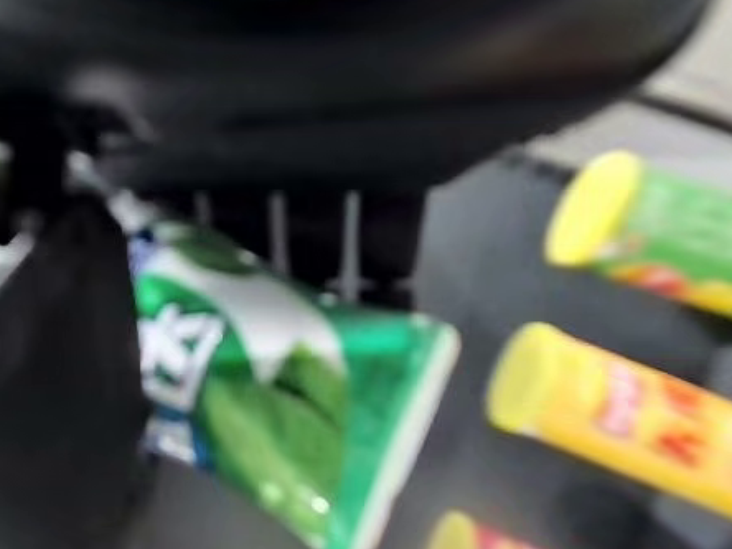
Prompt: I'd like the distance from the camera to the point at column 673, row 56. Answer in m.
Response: Approximately 0.062 metres

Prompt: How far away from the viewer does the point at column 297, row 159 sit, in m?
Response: Approximately 0.068 metres

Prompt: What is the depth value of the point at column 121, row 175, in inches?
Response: Approximately 2.8 inches

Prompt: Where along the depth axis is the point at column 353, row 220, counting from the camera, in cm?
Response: Approximately 12.4 centimetres

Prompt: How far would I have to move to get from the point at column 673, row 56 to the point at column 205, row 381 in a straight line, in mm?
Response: Approximately 88 millimetres

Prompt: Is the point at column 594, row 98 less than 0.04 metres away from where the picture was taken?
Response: No

